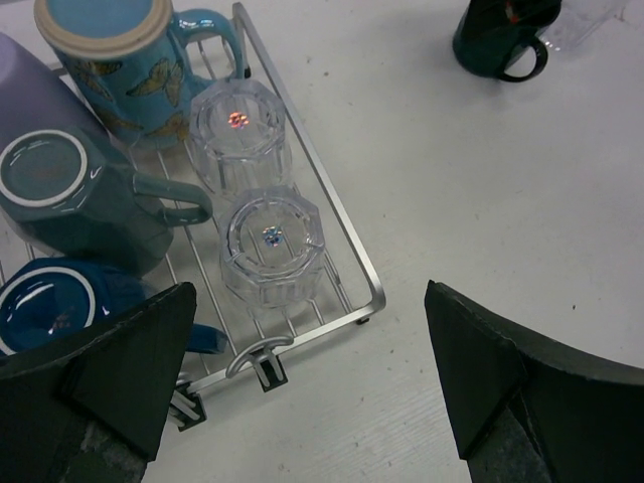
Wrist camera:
Input: As seen in the photo, which lies farther from the camera: the spot at (269, 269) or the spot at (625, 109)?
A) the spot at (625, 109)
B) the spot at (269, 269)
Output: A) the spot at (625, 109)
Input: Distance of the spot at (508, 119) from camera < 80 centimetres?
A) No
B) Yes
Output: B) Yes
Input: distance camera the spot at (72, 72)
A) 37.3 centimetres
B) 25.8 centimetres
Output: B) 25.8 centimetres
Input: What's the camera depth reading for the spot at (308, 145)?
A) 30.5 centimetres
B) 44.1 centimetres
C) 63.8 centimetres
Output: A) 30.5 centimetres
Input: Now find how far the spot at (625, 109) is from the spot at (72, 72).
A) 84.1 centimetres
B) 119.2 centimetres
C) 41.8 centimetres
D) 59.3 centimetres
Output: D) 59.3 centimetres
Input: What's the depth of the spot at (334, 234) in this frame?
A) 26.8 centimetres
B) 56.4 centimetres
C) 82.0 centimetres
D) 38.9 centimetres
Output: D) 38.9 centimetres
